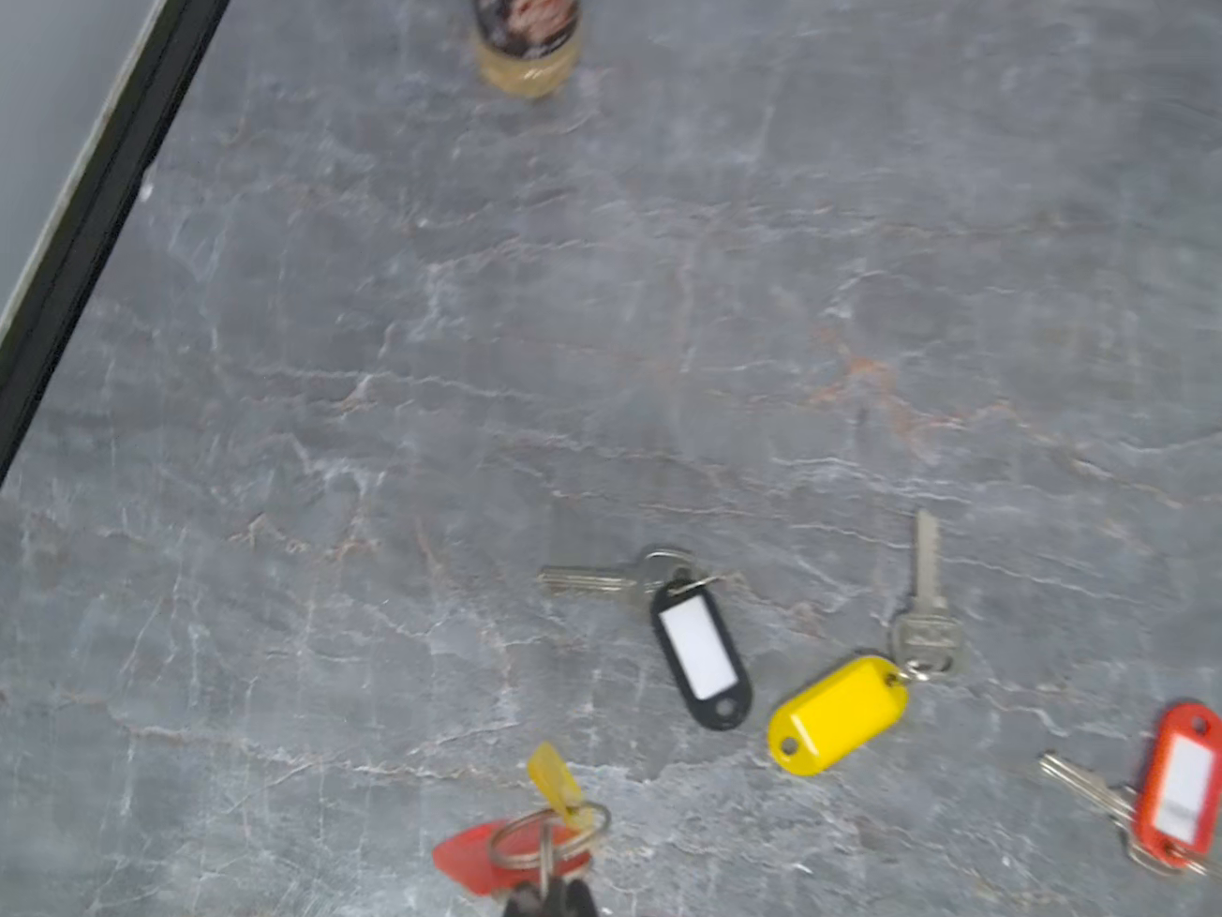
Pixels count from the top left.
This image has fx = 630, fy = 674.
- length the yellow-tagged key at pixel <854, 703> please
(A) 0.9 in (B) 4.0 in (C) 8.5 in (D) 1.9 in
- D
